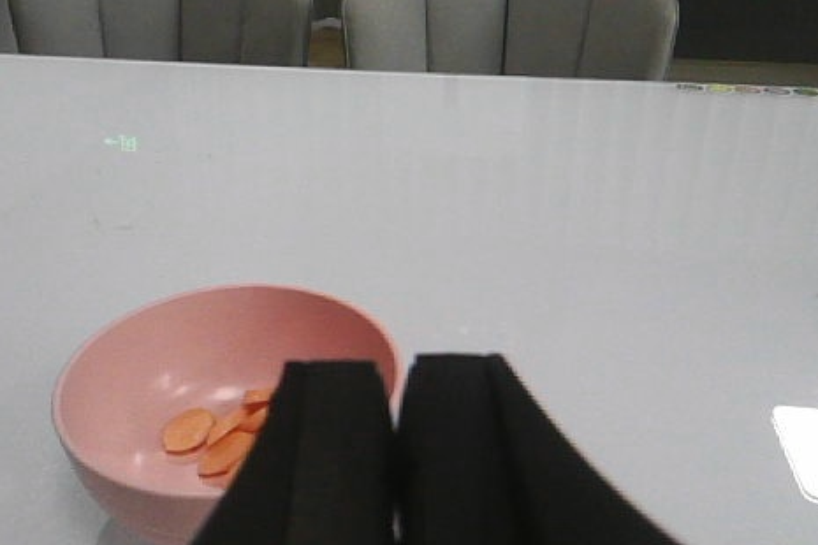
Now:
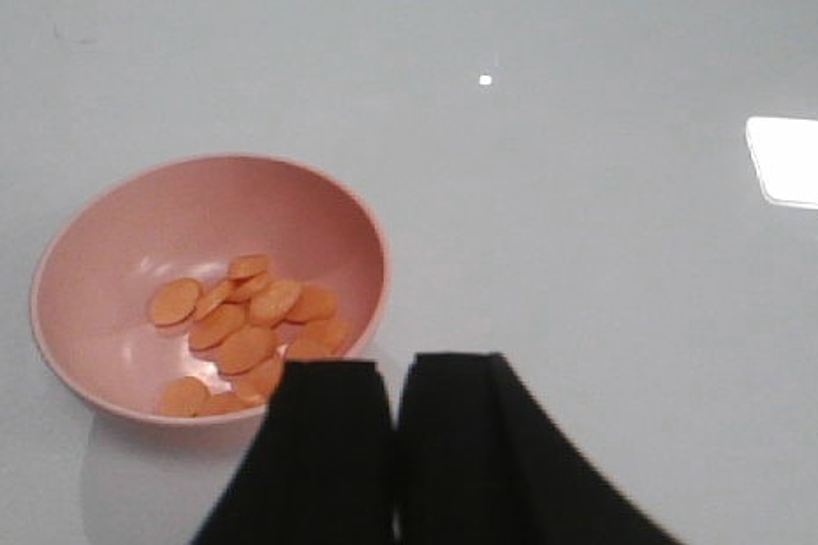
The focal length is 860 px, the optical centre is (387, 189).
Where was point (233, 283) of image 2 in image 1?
[246, 410]
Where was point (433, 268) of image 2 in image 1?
hidden
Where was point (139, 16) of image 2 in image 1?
[173, 209]
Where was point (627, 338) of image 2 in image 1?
[642, 474]
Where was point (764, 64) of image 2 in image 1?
[757, 249]
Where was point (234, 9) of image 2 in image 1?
[261, 204]
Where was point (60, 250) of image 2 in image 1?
[85, 357]
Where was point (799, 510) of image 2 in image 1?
out of view
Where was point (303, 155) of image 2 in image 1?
hidden
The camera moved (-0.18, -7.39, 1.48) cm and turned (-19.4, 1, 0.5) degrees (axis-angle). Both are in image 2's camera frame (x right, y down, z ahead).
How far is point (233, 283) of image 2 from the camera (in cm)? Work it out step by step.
Same point in image 1: (246, 410)
Lens distortion: small
With the camera's turn undone = (246, 410) rotated by (19.4, -1, -0.5) degrees = (235, 115)
Disparity in y = 115 - 283 = -168 px
Pixels from centre = 115 - 189 = -74 px
Depth = (focal length × move down - pixels from centre × move ahead) / disparity = (860 × (-7.39) - (-74) × 1.48) / (-168) = (-6355.4 - (-109.52)) / (-168) = -6245.88 / (-168) = 37.2 cm
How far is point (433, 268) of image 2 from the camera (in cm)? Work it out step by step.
Same point in image 1: hidden, so can't triangulate
Estimated depth ≈ 39.9 cm
